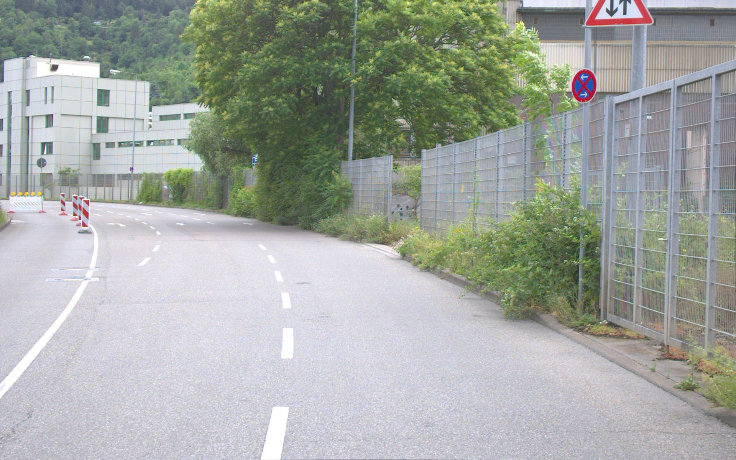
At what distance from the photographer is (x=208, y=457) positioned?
25.7ft

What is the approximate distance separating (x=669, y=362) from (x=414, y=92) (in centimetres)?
4078

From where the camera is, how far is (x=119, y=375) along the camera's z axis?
1143cm

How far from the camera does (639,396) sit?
10641 mm

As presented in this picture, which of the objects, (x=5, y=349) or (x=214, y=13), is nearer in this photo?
(x=5, y=349)

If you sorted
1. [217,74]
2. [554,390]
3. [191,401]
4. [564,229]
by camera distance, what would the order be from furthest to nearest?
1. [217,74]
2. [564,229]
3. [554,390]
4. [191,401]

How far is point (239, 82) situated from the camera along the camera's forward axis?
171 ft

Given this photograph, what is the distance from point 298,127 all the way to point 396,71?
9.23 m

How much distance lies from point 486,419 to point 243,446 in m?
1.99

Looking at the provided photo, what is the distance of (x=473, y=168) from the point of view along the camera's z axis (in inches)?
1060

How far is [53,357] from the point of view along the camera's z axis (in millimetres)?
12688

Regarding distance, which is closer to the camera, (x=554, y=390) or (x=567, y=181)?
(x=554, y=390)

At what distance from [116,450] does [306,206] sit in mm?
46612

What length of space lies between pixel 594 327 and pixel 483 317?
8.04ft

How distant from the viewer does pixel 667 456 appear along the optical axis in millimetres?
8066

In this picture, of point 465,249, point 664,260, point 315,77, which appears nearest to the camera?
point 664,260

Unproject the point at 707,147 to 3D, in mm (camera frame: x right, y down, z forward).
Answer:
(3107, -707, 11938)

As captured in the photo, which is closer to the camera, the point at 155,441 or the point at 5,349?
the point at 155,441

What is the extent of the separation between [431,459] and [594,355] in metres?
5.89

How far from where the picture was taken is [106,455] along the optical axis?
25.6 ft

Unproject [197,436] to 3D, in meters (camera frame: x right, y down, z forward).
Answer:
(-1.09, 1.36, 8.53)

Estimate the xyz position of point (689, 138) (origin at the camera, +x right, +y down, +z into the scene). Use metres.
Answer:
(3.09, -0.82, 12.49)

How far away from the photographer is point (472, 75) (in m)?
49.0
